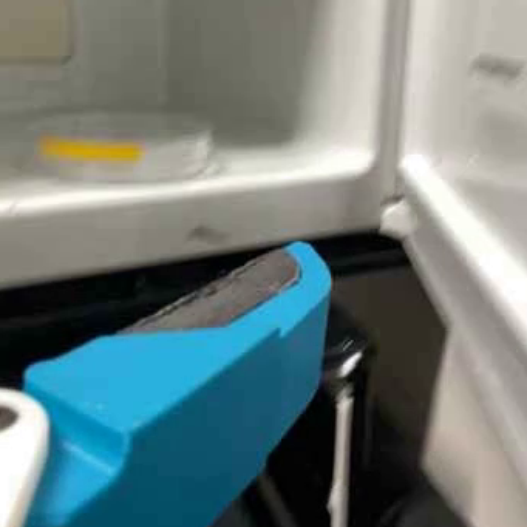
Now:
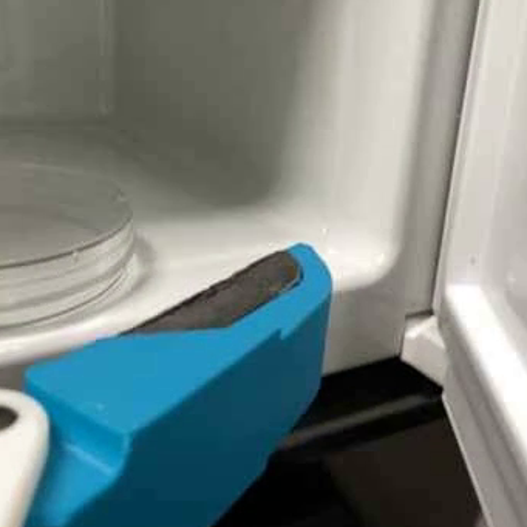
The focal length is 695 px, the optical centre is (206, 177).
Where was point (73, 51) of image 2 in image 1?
[139, 55]
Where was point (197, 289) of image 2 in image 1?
[253, 177]
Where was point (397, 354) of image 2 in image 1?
[377, 227]
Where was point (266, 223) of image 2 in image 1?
[291, 151]
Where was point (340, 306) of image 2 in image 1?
[339, 190]
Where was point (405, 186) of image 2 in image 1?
[376, 116]
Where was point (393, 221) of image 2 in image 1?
[370, 139]
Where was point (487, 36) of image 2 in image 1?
[419, 22]
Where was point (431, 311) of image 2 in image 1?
[398, 197]
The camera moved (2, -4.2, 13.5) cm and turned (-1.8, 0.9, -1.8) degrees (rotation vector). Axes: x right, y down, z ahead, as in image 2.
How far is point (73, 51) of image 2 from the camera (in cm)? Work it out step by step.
In image 1: (139, 55)
Lens distortion: small
With the camera's turn undone = (139, 55) rotated by (1.8, -0.9, 1.8) degrees = (132, 30)
Disparity in x = 132 − 73 = 59 px
Pixels from centre = 132 − 206 = -74 px
Depth = (focal length × move right − pixels from centre × move ahead) / disparity = (695 × 2 − (-74) × 13.5) / 59 = (1390 − (-999)) / 59 = 2389 / 59 = 40.5 cm
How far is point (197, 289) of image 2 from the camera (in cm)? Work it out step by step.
In image 1: (253, 177)
Lens distortion: small
With the camera's turn undone = (253, 177) rotated by (1.8, -0.9, 1.8) degrees = (242, 156)
Disparity in y = 156 − 289 = -133 px
Pixels from centre = 156 − 177 = -21 px
Depth = (focal length × move down − pixels from centre × move ahead) / disparity = (695 × (-4.2) − (-21) × 13.5) / (-133) = (-2919 − (-283.5)) / (-133) = -2635.5 / (-133) = 19.8 cm
